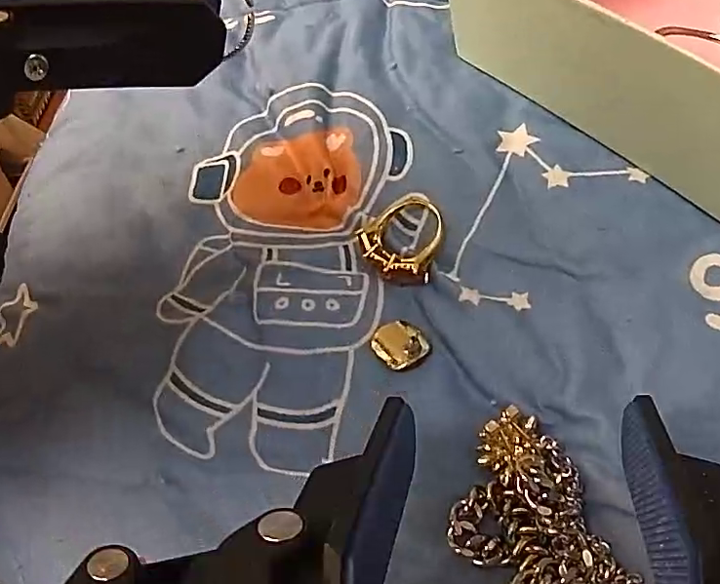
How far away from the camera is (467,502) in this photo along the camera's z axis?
130 mm

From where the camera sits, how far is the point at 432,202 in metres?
0.173

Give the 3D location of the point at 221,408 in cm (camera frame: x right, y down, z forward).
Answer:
(-3.7, 3.0, 15.5)

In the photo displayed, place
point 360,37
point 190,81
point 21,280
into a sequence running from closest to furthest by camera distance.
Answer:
point 190,81, point 21,280, point 360,37

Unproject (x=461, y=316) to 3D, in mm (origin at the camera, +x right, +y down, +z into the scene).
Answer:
(26, 6, 153)

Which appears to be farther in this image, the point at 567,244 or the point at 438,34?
the point at 438,34

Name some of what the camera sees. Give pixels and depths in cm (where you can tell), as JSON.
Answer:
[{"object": "chain necklace", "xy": [562, 568]}, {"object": "box", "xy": [713, 154], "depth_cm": 13.1}, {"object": "gold ring", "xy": [406, 239]}]

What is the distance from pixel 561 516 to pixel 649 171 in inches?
4.04

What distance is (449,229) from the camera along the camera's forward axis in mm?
167

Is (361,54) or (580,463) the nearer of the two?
(580,463)

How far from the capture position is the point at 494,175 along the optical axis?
0.173m

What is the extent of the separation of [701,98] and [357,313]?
10.4cm

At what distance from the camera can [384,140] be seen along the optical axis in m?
0.190

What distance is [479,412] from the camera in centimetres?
14.0

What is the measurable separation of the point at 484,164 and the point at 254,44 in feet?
0.394

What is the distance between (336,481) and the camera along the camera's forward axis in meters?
0.095

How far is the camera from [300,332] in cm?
16.1

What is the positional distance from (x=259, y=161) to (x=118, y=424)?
95 millimetres
